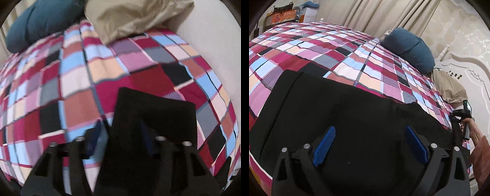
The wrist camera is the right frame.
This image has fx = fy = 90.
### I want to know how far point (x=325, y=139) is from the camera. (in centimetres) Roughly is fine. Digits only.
8

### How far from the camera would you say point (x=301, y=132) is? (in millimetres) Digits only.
83

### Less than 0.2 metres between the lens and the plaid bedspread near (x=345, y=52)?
No.

